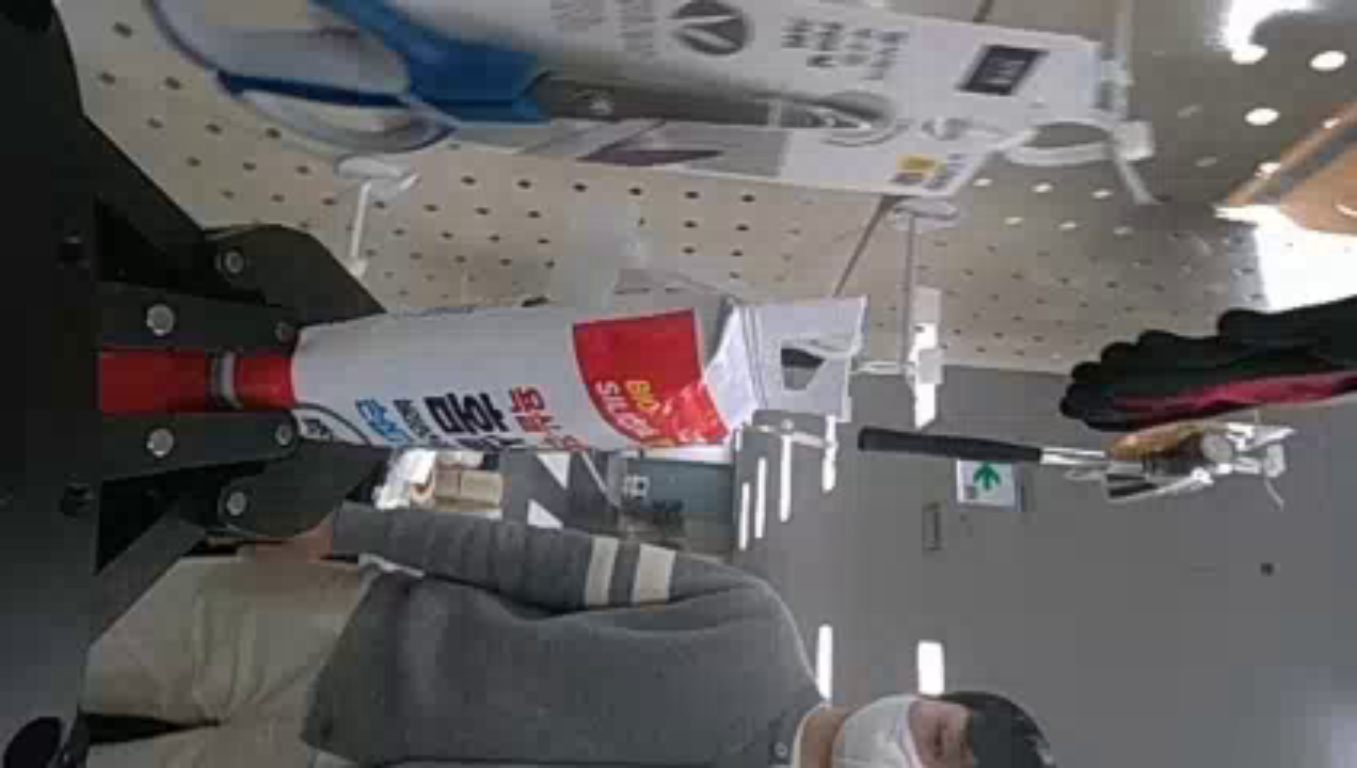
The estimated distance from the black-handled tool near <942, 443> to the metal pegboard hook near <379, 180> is 418 mm.
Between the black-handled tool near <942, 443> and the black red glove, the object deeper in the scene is the black-handled tool.
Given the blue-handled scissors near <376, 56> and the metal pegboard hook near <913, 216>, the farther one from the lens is the metal pegboard hook.
